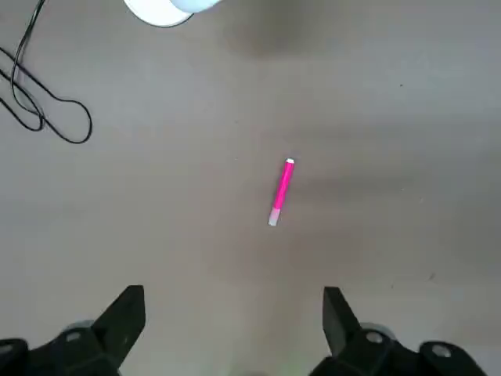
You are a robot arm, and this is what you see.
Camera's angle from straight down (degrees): 14 deg
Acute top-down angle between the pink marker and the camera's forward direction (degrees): 17 deg
